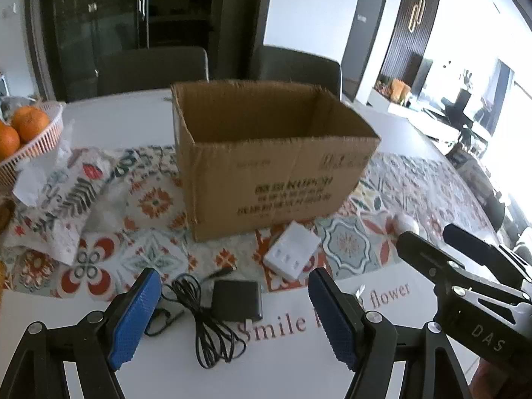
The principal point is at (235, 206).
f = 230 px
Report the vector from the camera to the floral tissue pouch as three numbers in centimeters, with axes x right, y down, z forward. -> -22.0, -3.1, 26.6
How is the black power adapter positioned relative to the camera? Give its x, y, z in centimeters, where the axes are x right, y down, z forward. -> 0.3, 9.4, 22.7
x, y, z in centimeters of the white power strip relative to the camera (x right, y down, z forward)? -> 7.2, 5.6, 27.8
